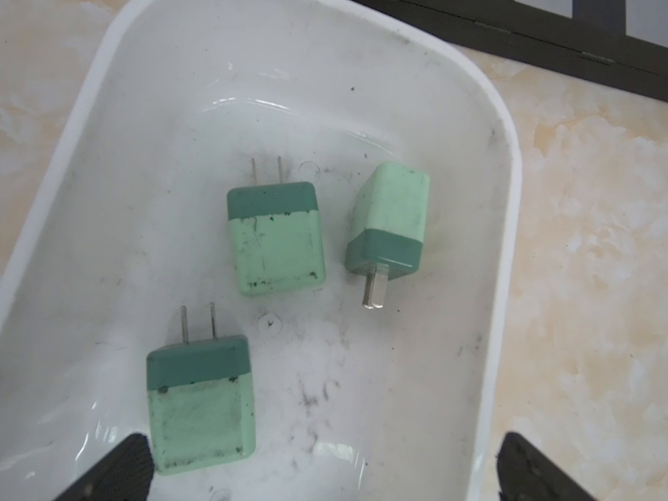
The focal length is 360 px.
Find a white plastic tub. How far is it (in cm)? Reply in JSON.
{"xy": [241, 65], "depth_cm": 17.3}
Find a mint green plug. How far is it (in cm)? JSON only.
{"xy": [202, 432], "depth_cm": 14.1}
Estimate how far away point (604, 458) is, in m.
0.200
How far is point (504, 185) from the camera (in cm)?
14.2
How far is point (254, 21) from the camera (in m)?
0.151
